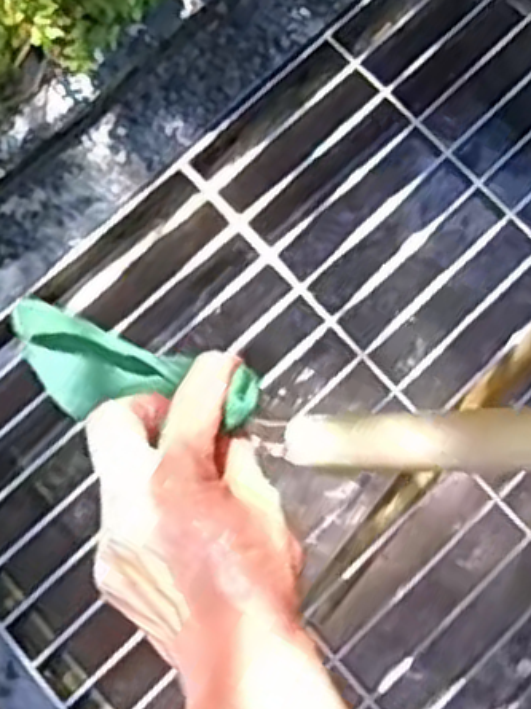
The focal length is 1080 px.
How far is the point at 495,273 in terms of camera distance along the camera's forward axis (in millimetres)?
974

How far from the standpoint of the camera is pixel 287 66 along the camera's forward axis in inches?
31.74

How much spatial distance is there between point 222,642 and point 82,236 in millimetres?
431

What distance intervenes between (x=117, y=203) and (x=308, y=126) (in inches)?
6.00

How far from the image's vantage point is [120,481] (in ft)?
1.513

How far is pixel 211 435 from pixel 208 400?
17 mm

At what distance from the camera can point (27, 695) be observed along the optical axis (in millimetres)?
762

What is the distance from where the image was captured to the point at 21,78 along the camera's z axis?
0.795m

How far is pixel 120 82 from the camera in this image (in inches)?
31.28

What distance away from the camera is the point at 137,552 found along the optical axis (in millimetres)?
451

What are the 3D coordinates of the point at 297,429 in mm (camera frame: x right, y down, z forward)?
(16, 34, 524)

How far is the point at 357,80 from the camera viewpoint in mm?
777

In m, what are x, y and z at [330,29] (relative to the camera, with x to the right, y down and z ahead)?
(0.049, -0.248, 0.799)

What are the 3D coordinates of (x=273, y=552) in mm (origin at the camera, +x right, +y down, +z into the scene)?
(4, 76, 450)

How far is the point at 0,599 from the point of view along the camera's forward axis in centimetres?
77.9
